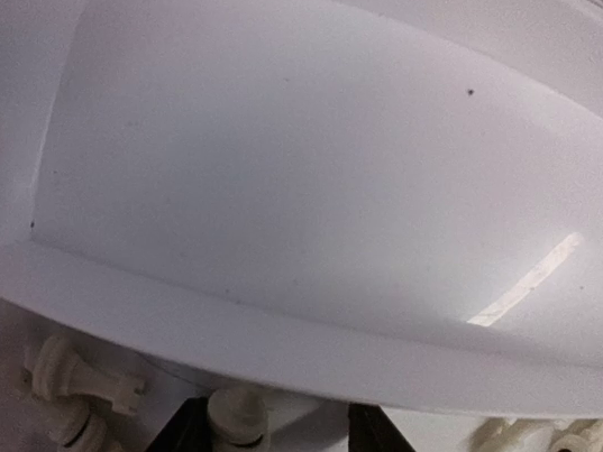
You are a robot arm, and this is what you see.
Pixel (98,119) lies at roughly 80 millimetres from the camera.
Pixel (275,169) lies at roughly 85 millimetres from the camera.
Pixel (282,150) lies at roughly 85 millimetres from the camera.
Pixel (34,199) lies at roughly 82 millimetres from the camera.
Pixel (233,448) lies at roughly 82 millimetres from the camera.
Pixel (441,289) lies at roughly 92 millimetres from the camera.
